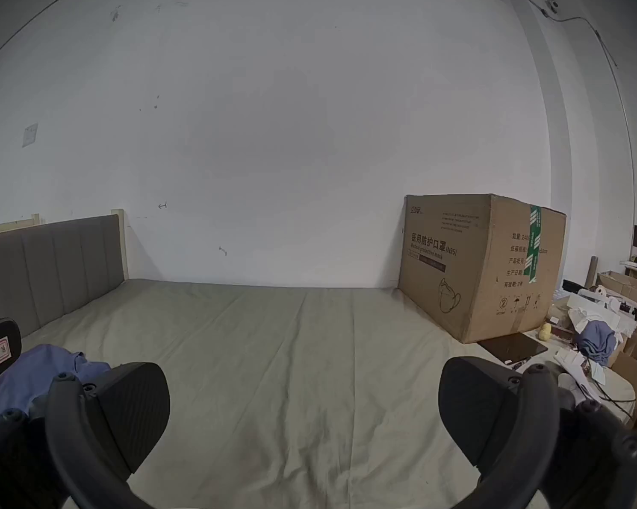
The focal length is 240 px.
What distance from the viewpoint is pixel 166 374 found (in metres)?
0.462

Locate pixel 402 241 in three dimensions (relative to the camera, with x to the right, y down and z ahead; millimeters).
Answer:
(448, -70, 1257)

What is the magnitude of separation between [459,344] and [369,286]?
2.080 ft

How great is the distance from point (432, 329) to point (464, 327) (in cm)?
12.4

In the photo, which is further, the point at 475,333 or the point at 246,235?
the point at 246,235

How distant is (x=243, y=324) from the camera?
77.2 cm

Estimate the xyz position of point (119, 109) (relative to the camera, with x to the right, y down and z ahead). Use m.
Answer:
(-1.106, -0.816, 0.888)

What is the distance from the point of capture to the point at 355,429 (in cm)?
38.6

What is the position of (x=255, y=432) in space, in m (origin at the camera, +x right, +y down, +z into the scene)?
(-0.109, 0.328, 0.359)

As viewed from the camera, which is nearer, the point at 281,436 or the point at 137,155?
the point at 281,436

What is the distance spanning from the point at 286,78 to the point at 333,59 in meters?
0.276

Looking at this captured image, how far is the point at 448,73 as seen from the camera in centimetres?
106.8

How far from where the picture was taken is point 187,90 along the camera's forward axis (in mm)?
945

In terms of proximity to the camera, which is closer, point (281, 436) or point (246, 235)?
point (281, 436)

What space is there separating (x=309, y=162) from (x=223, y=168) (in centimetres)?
41.7

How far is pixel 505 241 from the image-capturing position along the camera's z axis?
644mm

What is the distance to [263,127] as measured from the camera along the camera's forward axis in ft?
3.438

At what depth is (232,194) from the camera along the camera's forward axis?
110.0cm

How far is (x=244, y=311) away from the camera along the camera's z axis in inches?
34.72

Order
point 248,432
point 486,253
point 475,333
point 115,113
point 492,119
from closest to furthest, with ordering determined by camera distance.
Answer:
point 248,432 → point 486,253 → point 475,333 → point 115,113 → point 492,119

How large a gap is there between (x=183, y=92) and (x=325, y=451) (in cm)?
150.5

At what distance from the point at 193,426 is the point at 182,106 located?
133.0cm

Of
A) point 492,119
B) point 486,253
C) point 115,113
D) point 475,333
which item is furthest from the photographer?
point 492,119
